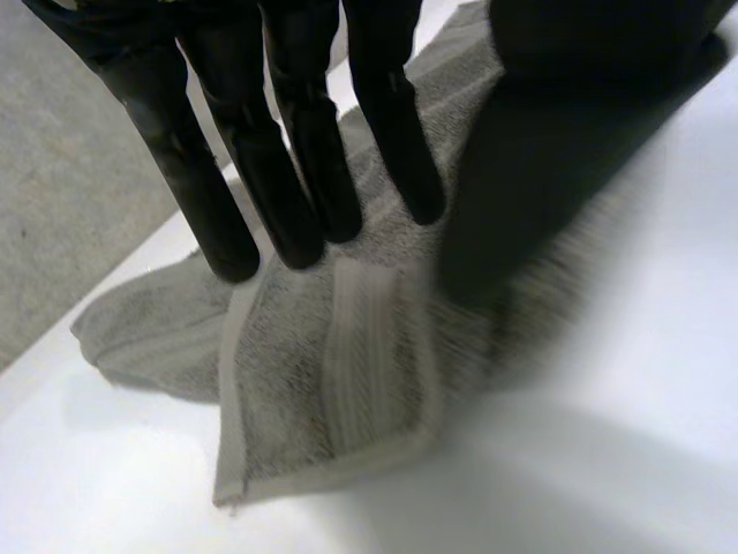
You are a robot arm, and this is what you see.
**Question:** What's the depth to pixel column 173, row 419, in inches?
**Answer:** Approximately 12.0 in.

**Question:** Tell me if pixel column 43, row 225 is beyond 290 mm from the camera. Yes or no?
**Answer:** Yes.

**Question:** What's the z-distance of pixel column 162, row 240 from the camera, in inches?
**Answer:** Approximately 23.2 in.

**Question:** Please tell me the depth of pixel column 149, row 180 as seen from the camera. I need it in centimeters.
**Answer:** Approximately 61.5 cm.

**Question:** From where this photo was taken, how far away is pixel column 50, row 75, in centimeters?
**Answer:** Approximately 52.9 cm.

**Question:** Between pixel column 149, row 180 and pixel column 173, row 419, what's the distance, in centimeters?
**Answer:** Approximately 42.1 cm.

